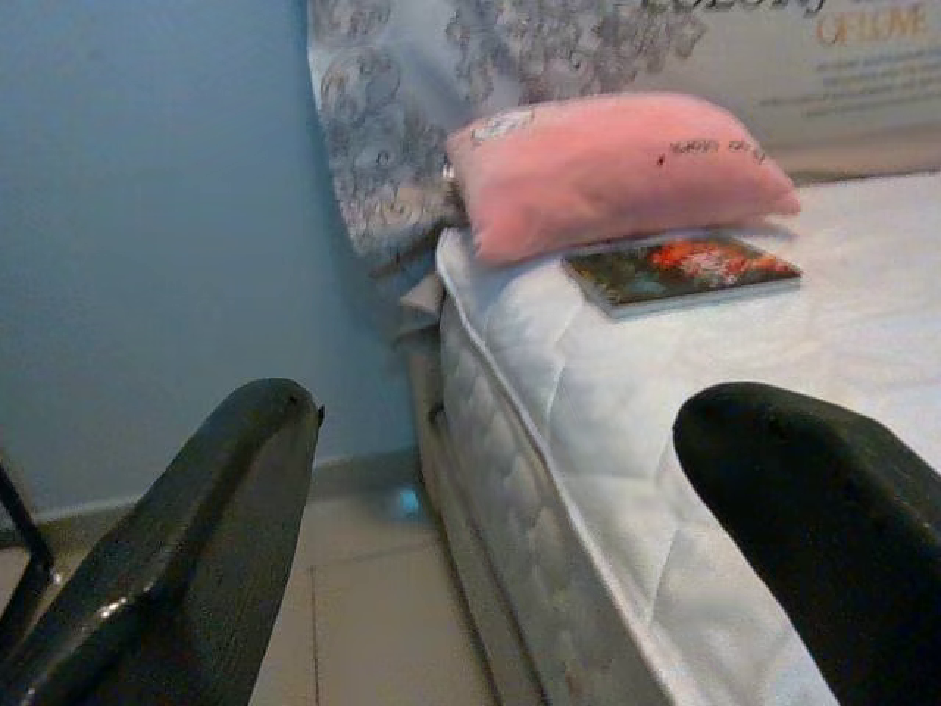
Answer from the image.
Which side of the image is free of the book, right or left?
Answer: left
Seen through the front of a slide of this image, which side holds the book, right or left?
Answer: right
